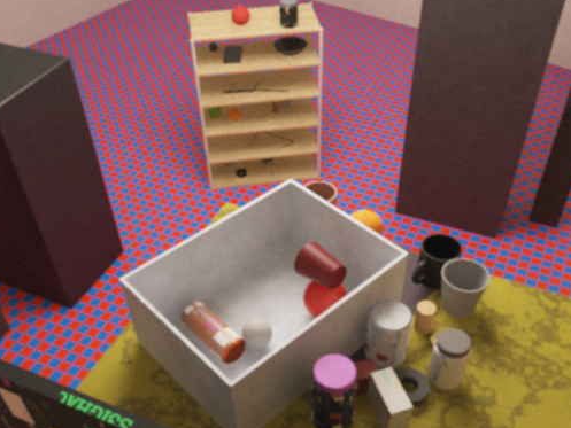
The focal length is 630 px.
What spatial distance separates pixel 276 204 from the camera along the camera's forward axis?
126.0 centimetres

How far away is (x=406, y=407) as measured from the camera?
961 mm

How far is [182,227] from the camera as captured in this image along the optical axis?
2.802 metres

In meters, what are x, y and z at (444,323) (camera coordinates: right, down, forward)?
(0.304, 0.209, 1.188)

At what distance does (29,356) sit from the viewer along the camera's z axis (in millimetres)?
2271

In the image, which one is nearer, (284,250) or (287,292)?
(287,292)

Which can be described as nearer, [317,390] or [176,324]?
[317,390]

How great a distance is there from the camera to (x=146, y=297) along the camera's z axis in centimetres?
112.1

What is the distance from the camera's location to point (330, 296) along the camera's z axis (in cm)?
114.2

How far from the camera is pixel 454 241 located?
1.252 metres

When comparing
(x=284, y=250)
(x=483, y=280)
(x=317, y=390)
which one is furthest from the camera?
(x=284, y=250)

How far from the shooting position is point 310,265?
112.7cm

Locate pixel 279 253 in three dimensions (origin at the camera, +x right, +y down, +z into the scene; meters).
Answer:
(-0.012, 0.085, 1.341)

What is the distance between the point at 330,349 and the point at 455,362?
0.208 m

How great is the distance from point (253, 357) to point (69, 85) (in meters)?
1.398

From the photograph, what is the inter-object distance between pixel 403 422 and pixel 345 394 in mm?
127

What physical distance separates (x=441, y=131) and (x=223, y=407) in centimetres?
180.1
